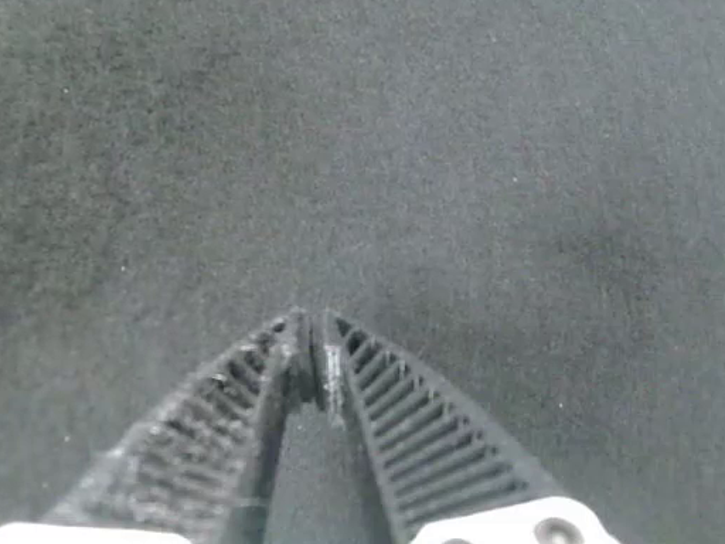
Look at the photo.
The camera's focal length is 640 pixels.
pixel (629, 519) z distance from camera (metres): 0.177
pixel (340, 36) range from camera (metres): 0.204
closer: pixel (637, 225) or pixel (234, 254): pixel (234, 254)
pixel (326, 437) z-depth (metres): 0.164
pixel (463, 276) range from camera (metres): 0.188
